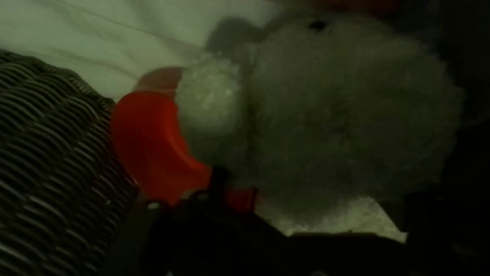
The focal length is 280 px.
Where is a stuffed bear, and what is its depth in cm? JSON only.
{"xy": [344, 111], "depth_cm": 10.8}
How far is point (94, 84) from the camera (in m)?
0.23
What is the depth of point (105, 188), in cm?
20.9
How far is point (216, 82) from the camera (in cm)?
10.6
